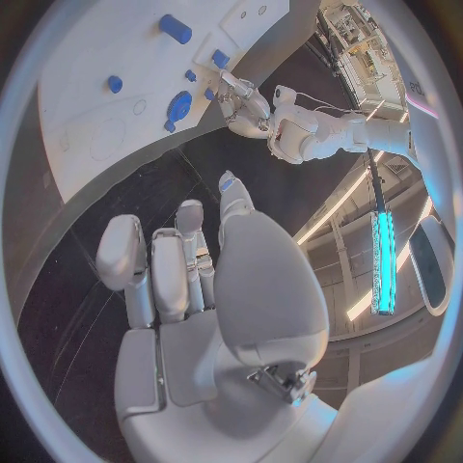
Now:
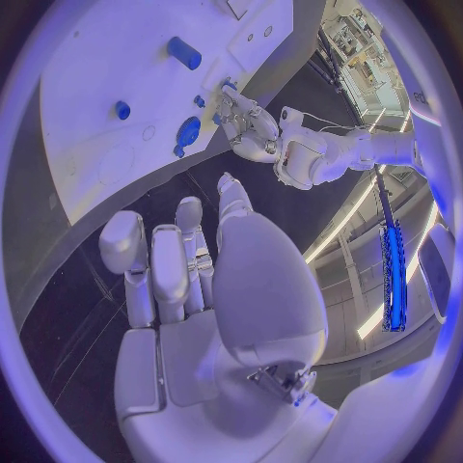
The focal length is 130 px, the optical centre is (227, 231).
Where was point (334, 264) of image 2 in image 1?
[325, 247]
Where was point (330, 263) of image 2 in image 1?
[321, 246]
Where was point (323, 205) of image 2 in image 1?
[316, 187]
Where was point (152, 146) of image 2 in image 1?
[143, 120]
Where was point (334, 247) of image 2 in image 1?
[326, 230]
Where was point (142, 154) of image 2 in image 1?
[133, 129]
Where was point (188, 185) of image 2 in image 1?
[180, 163]
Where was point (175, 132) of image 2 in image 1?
[165, 106]
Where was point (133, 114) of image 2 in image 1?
[125, 87]
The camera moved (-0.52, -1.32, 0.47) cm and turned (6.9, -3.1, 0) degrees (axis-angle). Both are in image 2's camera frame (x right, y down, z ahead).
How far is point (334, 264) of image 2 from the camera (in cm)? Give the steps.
Match in image 1: (325, 247)
Lens distortion: too large to triangulate
Estimated depth ≈ 203.5 cm
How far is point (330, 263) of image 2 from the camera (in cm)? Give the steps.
Match in image 1: (321, 246)
Lens distortion: too large to triangulate
Estimated depth ≈ 210.4 cm
